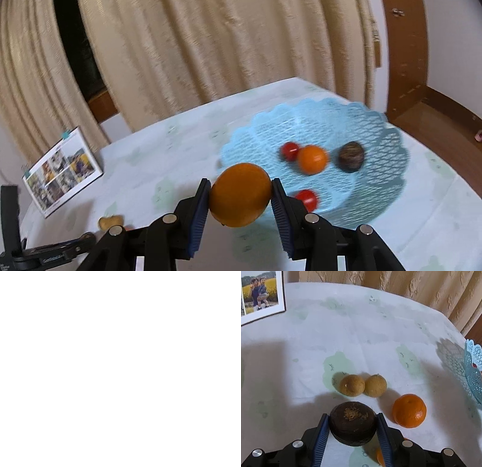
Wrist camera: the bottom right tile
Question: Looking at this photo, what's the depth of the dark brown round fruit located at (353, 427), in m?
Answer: 0.100 m

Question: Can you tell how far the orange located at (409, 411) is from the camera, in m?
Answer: 0.135 m

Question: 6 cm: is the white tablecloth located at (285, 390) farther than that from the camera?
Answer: yes

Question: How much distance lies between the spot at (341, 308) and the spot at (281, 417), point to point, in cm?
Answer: 24.4 cm

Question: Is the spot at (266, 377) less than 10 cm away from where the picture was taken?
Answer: no

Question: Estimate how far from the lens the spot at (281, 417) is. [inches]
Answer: 4.8 in

